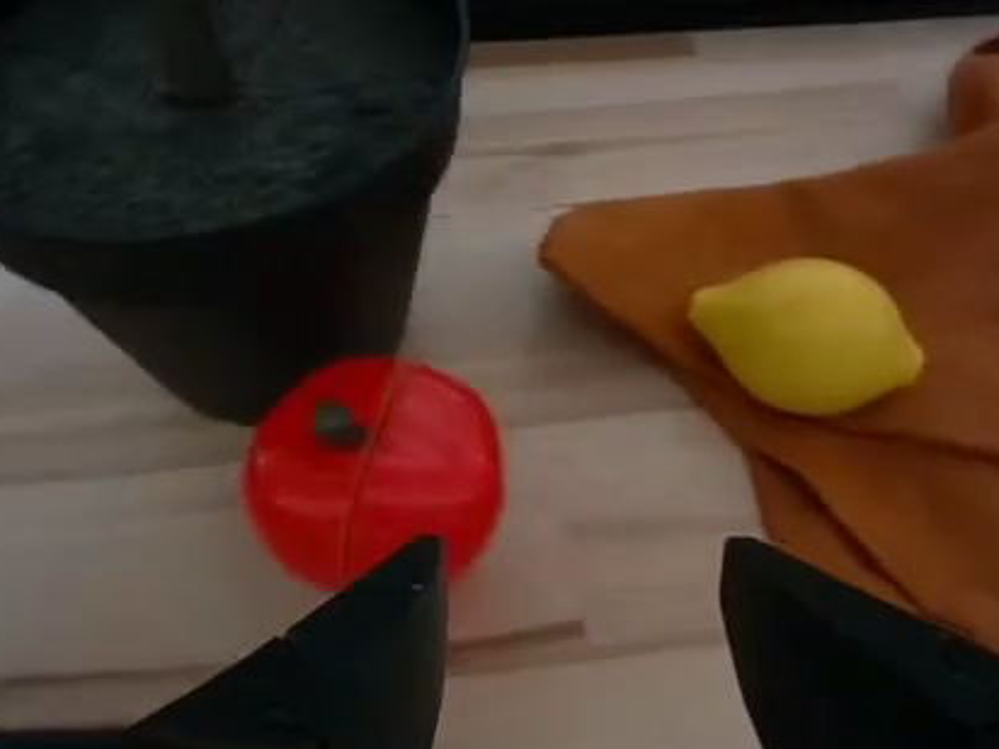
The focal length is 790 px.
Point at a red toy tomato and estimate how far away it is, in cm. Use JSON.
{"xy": [372, 464], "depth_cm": 16.5}
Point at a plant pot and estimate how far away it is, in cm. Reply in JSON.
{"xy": [236, 301], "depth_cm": 15.6}
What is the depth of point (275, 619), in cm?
20.4
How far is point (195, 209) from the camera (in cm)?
15.6
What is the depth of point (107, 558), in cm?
20.9
